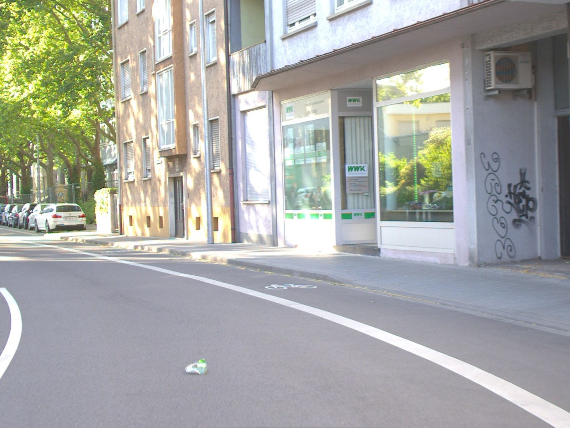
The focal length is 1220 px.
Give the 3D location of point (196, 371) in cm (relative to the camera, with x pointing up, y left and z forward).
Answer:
(-126, 71, 983)

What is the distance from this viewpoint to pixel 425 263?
20.3 metres

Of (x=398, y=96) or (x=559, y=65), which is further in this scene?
(x=398, y=96)

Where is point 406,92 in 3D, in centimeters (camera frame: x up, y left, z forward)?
(220, -222, 2229)

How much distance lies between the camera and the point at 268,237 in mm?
30821

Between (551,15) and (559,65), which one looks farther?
(559,65)

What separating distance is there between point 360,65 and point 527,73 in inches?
225

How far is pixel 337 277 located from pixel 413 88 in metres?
4.33

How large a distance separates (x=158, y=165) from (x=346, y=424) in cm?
3570

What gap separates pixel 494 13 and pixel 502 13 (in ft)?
0.40

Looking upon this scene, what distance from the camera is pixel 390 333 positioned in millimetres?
12150

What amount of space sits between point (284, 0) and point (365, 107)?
4619 millimetres

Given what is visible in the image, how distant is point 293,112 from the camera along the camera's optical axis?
2856 cm

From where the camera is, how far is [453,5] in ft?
67.0

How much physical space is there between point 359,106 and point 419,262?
596 cm

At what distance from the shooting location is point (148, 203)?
44.0m

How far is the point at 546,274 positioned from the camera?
1703 cm

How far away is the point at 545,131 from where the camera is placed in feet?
64.6

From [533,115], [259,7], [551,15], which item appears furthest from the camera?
[259,7]

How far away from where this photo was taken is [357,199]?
2570cm

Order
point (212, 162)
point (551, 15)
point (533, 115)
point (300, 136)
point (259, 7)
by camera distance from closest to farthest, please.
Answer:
1. point (551, 15)
2. point (533, 115)
3. point (300, 136)
4. point (259, 7)
5. point (212, 162)

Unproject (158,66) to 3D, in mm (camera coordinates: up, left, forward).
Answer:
(4960, 4305, 41485)

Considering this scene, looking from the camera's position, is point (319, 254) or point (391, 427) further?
point (319, 254)
